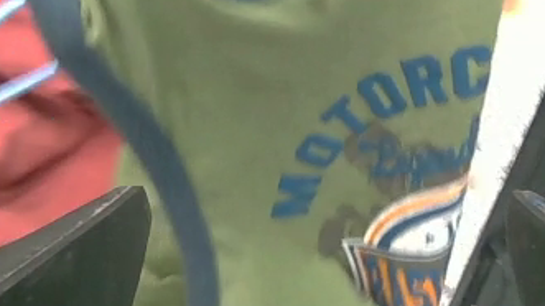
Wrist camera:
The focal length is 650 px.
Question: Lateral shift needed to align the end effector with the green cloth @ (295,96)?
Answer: Something like 1.6 cm to the left.

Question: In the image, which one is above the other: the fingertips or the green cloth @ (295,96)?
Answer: In the image, the green cloth @ (295,96) is above the fingertips.

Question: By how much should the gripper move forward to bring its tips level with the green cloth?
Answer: Estimated 12.2 cm.

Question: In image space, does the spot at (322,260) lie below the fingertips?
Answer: Yes.

